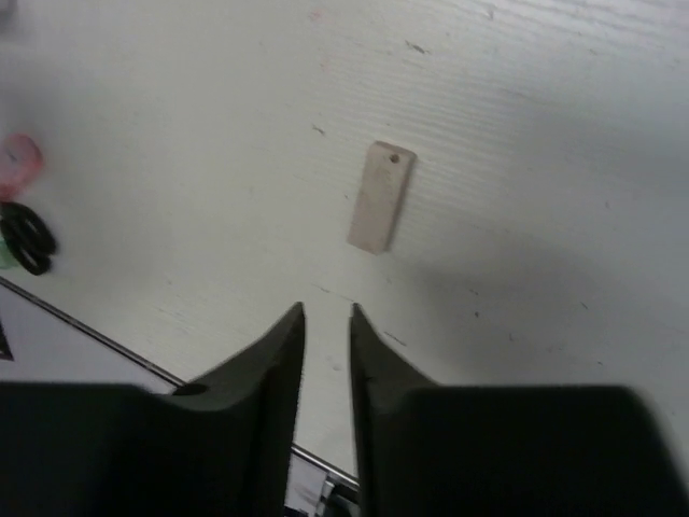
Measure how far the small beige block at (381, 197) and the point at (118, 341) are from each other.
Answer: 30.7 centimeters.
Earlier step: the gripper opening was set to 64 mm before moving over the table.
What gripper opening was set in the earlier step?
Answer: The gripper opening was set to 64 mm.
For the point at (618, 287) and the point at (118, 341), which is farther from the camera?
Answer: The point at (118, 341).
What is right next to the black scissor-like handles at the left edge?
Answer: A round pink object is right next to the black handles.
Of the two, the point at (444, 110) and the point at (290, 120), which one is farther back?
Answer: The point at (290, 120).
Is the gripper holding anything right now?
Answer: No, the gripper's jaws are open and nothing is between them.
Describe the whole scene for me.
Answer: A small beige block with a dark spot near one end lies on a white, scuffed surface. Two dark gripper jaws reach in from the bottom of the view. At the left edge there are black looped handles, a round pink object and a bit of something green.
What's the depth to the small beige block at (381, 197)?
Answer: 20.6 centimeters.
